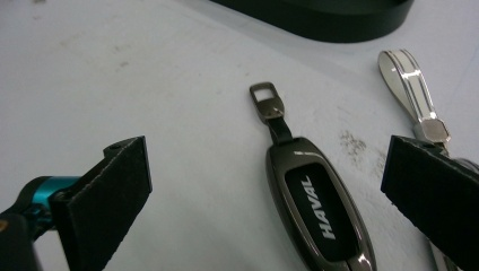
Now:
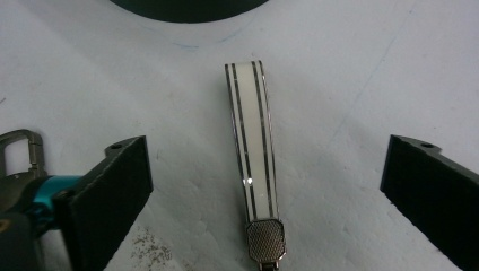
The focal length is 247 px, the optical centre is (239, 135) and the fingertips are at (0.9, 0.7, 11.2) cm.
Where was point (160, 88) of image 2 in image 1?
[337, 69]
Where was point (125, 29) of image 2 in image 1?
[309, 46]
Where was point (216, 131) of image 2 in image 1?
[378, 90]
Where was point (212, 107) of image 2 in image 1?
[372, 79]
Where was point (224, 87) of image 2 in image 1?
[377, 71]
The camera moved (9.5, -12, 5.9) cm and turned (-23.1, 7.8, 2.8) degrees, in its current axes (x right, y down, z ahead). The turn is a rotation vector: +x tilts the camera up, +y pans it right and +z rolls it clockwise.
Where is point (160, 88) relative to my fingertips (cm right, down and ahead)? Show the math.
Match in image 1: (337, 69)
Lens distortion: small
Corrected for the turn = (337, 69) rotated by (23.1, -7.8, -2.8) degrees = (310, -57)
Shift in x = 310 - 160 = 150 px
Pixels from centre = 310 - 239 = 71 px
Depth = (focal length * move right - pixels from centre * move ahead) / shift = (247 * 9.5 - 71 * 5.9) / 150 = (2346.5 - 418.9) / 150 = 1927.6 / 150 = 12.9 cm
Right of the camera = (x - centre x) * depth / focal length = (160 - 239) * 12.9 / 247 = -4.1 cm
Down from the camera = (y - centre y) * depth / focal length = (88 - 135) * 12.9 / 247 = -2.5 cm
From the fingertips = (right, down, depth) - fingertips = (-4.1, -2.5, 12.9) - (0.9, 0.7, 11.2) = (-5.0, -3.2, 1.7) cm
Between the fingers? no
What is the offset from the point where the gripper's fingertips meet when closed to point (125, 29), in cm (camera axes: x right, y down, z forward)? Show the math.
Match in image 1: (309, 46)
Lens distortion: small
Corrected for the turn = (309, 46) rotated by (23.1, -7.8, -2.8) degrees = (279, -92)
Shift in x = 279 - 125 = 154 px
Pixels from centre = 279 - 239 = 40 px
Depth = (focal length * move right - pixels from centre * move ahead) / shift = (247 * 9.5 - 40 * 5.9) / 154 = (2346.5 - 236) / 154 = 2110.5 / 154 = 13.7 cm
Right of the camera = (x - centre x) * depth / focal length = (125 - 239) * 13.7 / 247 = -6.3 cm
Down from the camera = (y - centre y) * depth / focal length = (29 - 135) * 13.7 / 247 = -5.9 cm
From the fingertips = (right, down, depth) - fingertips = (-6.3, -5.9, 13.7) - (0.9, 0.7, 11.2) = (-7.2, -6.6, 2.5) cm
Between the fingers? no
